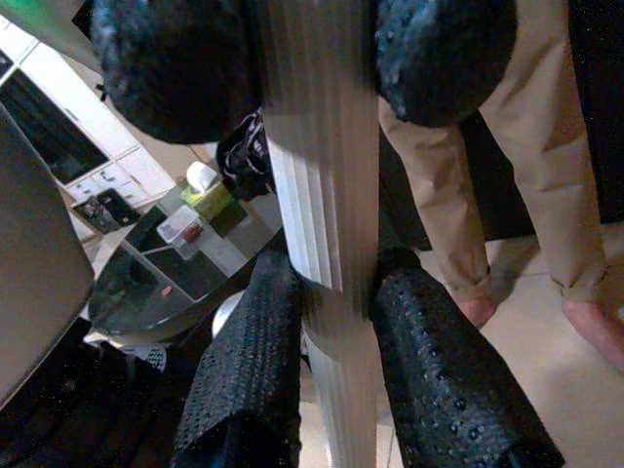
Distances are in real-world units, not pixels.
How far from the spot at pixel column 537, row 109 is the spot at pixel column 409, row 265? 60.3 centimeters
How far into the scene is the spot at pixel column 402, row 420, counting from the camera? 6.2 centimeters
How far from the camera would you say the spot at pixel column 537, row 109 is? 57.1 centimeters
